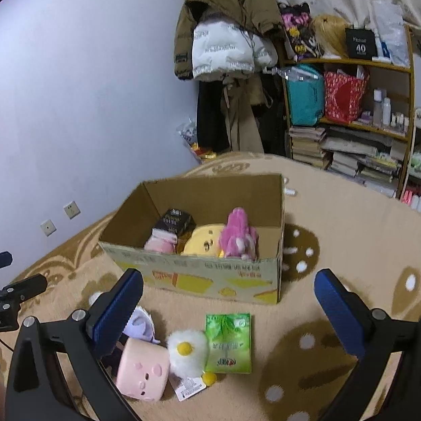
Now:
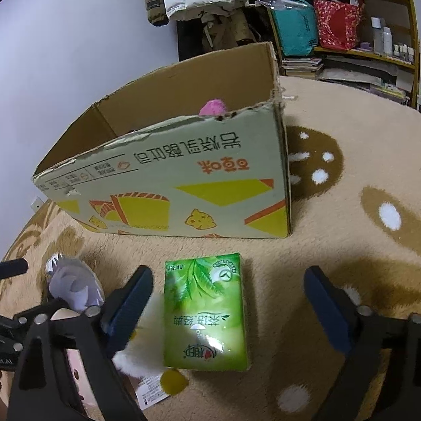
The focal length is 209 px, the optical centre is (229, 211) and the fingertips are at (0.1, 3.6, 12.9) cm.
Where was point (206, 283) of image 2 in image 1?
[232, 327]
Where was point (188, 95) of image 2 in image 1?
[219, 198]
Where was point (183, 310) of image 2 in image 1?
[218, 340]
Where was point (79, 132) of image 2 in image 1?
[131, 206]
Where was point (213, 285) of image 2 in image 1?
[235, 328]
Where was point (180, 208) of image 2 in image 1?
[218, 286]
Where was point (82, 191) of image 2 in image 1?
[150, 264]
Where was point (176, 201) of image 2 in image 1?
[217, 283]
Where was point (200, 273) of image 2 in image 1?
[228, 322]
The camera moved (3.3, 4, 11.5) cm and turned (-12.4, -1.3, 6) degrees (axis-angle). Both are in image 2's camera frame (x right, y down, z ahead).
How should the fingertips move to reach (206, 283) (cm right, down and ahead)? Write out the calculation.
Same point in image 1: (232, 327)
Lens distortion: significant, but it mostly cancels in the depth
Corrected for the turn = (232, 327) rotated by (12.4, 1.3, -6) degrees = (245, 273)
Disparity in x = 245 − 206 = 39 px
Pixels from centre = 245 − 229 = 16 px
Depth = (focal length × move right − pixels from centre × move ahead) ÷ disparity = (209 × 3.3 − 16 × 11.5) ÷ 39 = (689.7 − 184) ÷ 39 = 505.7 ÷ 39 = 13.0 cm
Right of the camera ≈ -1.4 cm
Down from the camera ≈ 4.8 cm
From the fingertips = (right, down, depth) − fingertips = (-1.4, 4.8, 13.0) − (0.1, 3.6, 12.9) = (-1.5, 1.2, 0.1) cm
Between the fingers? maybe
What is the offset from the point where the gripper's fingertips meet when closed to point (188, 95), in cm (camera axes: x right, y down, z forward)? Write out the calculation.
Same point in image 1: (219, 198)
Lens distortion: too large to triangulate
Estimated depth ≈ 20.6 cm
Right of the camera ≈ -4.6 cm
Down from the camera ≈ -13.0 cm
From the fingertips = (right, down, depth) − fingertips = (-4.6, -13.0, 20.6) − (0.1, 3.6, 12.9) = (-4.7, -16.6, 7.7) cm
Between the fingers? no
